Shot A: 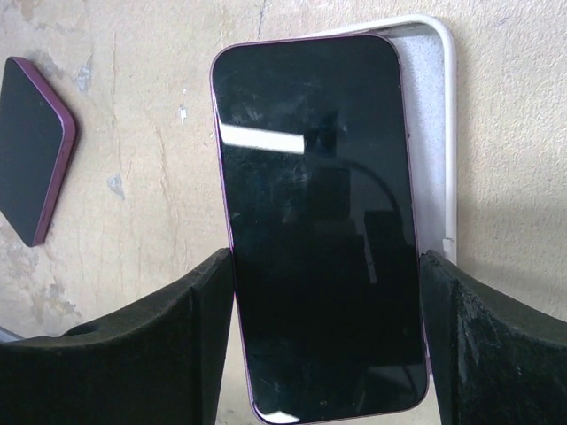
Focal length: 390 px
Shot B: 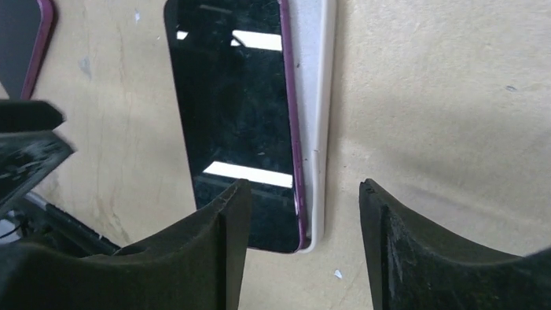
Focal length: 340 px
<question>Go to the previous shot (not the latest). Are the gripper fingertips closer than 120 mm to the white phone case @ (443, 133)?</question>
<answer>Yes</answer>
